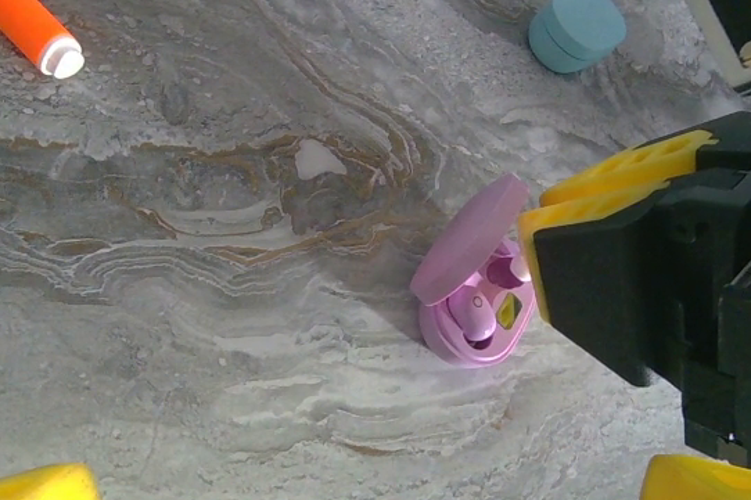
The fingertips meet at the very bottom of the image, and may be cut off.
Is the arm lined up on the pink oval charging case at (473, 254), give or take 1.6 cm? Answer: No.
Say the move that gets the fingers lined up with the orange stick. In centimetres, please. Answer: Left 10.8 cm; up 7.3 cm.
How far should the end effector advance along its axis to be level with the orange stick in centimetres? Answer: About 12.0 cm.
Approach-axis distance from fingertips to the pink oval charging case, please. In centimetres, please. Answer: About 9.4 cm.
